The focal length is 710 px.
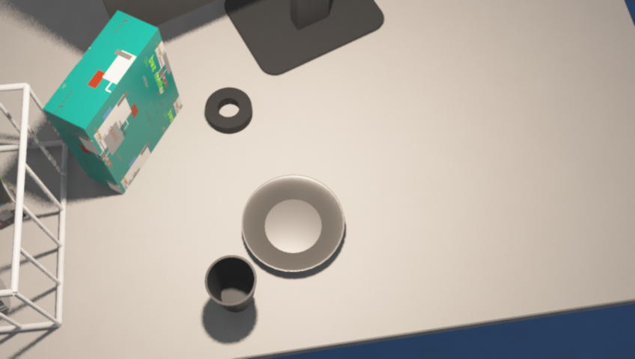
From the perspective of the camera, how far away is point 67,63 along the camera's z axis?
109.8cm

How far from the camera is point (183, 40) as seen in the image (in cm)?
111.9

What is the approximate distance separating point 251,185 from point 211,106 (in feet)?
0.44

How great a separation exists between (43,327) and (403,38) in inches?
26.74

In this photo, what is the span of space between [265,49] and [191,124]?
16.7 centimetres

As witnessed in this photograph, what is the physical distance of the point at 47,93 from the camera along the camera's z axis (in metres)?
1.08

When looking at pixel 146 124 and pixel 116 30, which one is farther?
pixel 146 124

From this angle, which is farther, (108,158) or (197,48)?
(197,48)

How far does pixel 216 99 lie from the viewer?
1055 mm

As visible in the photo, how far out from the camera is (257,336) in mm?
934

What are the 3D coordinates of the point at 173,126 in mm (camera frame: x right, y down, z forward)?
(-215, -79, 1057)

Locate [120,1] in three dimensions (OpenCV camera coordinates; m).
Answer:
(-0.251, -0.227, 0.904)

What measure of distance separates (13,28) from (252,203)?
1.620 ft

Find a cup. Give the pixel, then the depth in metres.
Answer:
(231, 283), 0.958 metres

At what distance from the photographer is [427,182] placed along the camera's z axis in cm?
102.8

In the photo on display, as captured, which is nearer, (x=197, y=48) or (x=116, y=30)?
(x=116, y=30)

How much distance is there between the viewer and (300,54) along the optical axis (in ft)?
3.61

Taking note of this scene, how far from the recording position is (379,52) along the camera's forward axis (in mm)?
1117
